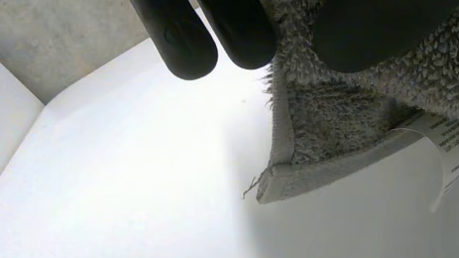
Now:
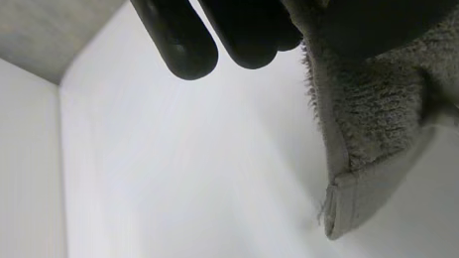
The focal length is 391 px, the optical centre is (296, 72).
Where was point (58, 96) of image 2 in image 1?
[39, 114]
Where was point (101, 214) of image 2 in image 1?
out of view
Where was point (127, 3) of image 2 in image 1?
[145, 41]
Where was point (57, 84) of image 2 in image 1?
[44, 104]
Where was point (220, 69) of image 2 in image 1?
[186, 126]
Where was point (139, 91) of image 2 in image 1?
[100, 130]
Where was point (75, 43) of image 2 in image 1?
[80, 67]
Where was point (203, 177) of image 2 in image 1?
out of view
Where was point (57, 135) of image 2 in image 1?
[8, 156]
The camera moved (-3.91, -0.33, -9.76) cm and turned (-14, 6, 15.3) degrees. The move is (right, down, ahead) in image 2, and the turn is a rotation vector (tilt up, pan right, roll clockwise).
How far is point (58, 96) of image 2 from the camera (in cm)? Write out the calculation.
Same point in image 1: (39, 114)
Lens distortion: small
Without the rotation = (39, 114) rotated by (14, -6, -15.3) degrees = (-9, 95)
Shift in x = -9 − 58 = -67 px
Pixels from centre = -9 − 296 = -305 px
Depth = (focal length × move right − pixels from centre × move ahead) ÷ shift = (391 × (-3.91) − (-305) × (-9.76)) ÷ (-67) = (-1528.81 − 2976.8) ÷ (-67) = -4505.61 ÷ (-67) = 67.2 cm
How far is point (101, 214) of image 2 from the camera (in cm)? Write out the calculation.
Same point in image 1: out of view, so can't triangulate
Estimated depth ≈ 41.4 cm
